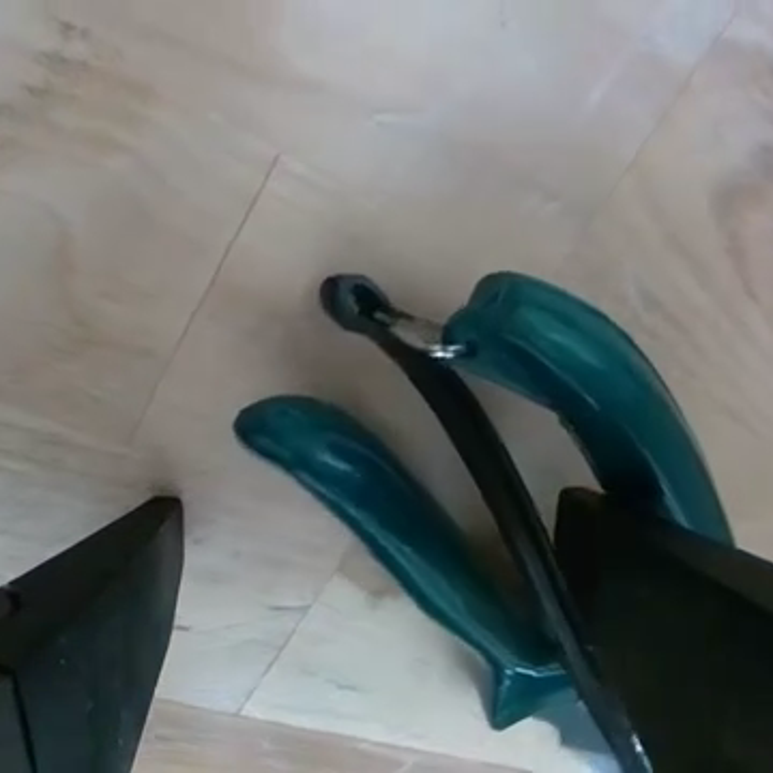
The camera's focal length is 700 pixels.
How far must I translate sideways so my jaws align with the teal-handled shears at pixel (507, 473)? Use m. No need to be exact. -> Right by 0.02m.
